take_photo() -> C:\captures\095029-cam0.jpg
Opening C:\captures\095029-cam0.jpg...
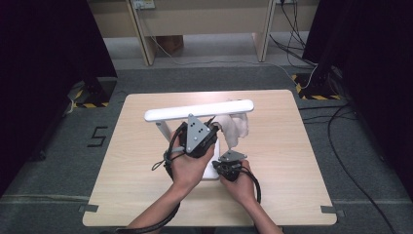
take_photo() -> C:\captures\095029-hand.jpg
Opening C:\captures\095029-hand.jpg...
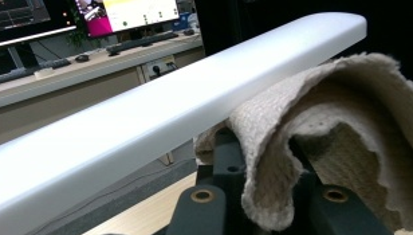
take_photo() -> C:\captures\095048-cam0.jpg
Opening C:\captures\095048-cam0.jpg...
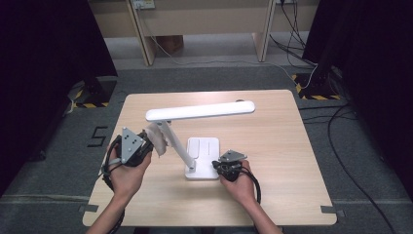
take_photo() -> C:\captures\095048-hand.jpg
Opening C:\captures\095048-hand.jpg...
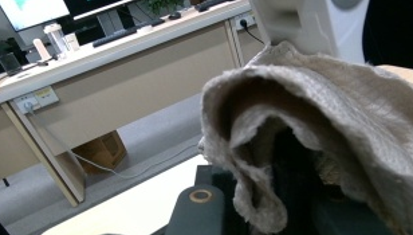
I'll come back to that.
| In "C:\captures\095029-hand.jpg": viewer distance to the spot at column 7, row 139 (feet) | 4.7 |
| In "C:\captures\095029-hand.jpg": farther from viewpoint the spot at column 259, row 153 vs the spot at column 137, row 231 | spot at column 137, row 231 |
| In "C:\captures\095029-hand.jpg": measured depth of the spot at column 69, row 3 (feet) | 5.9 |
